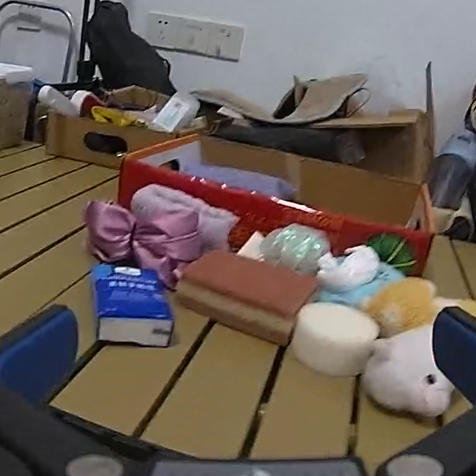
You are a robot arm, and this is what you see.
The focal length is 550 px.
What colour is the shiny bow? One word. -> Pink
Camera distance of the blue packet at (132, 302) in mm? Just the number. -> 364
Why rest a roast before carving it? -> To keep its juices in
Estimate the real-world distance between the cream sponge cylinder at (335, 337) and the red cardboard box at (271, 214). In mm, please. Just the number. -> 179
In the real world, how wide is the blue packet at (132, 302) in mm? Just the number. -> 54
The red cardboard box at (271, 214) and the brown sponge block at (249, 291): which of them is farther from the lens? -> red cardboard box
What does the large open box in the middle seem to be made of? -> Cardboard
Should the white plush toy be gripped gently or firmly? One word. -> Gently
